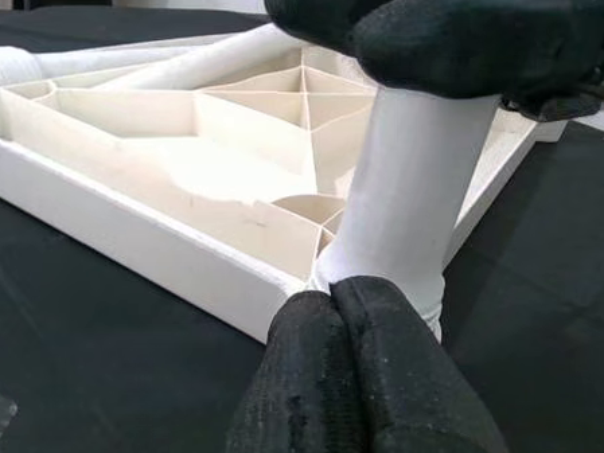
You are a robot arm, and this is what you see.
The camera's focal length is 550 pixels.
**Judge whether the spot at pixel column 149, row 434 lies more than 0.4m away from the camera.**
nope

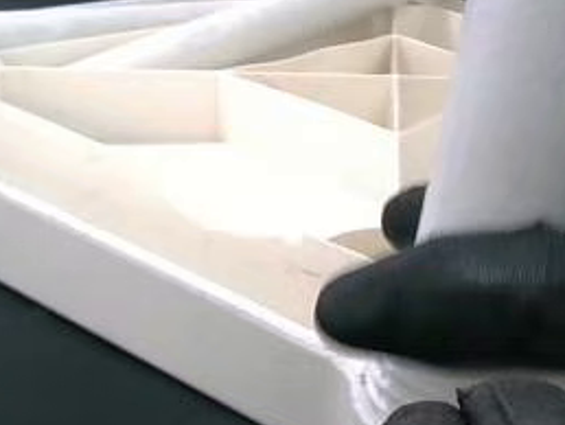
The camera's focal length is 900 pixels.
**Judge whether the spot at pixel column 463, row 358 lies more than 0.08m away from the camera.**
yep

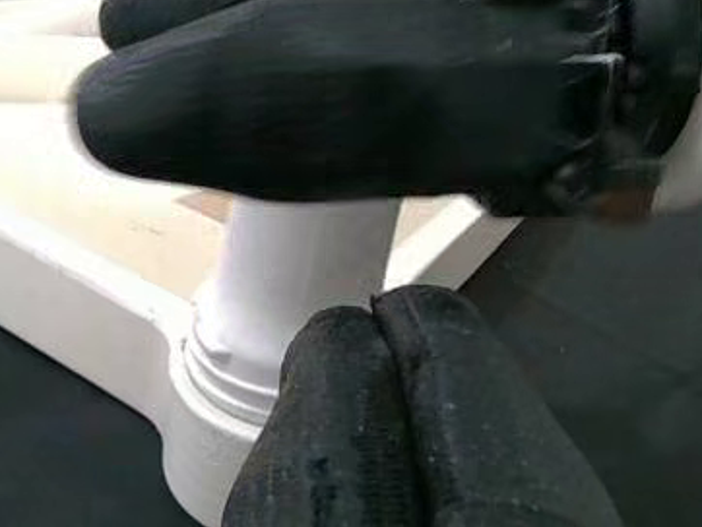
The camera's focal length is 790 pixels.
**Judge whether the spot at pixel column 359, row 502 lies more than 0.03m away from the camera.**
yep

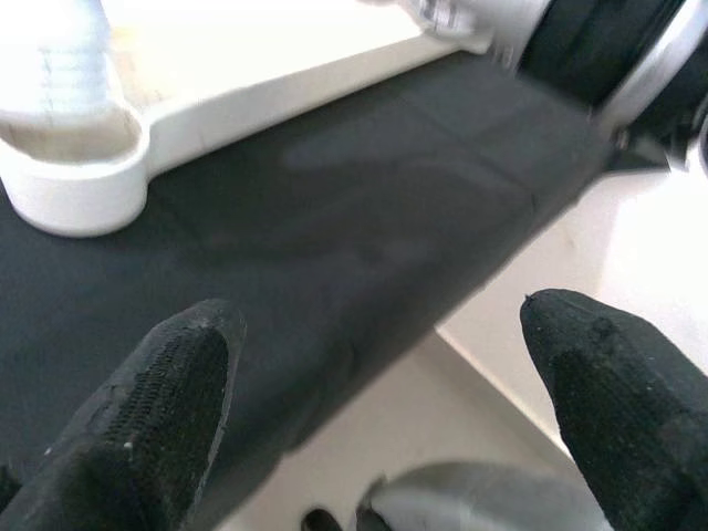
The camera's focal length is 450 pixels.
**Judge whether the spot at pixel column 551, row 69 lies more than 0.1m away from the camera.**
yep

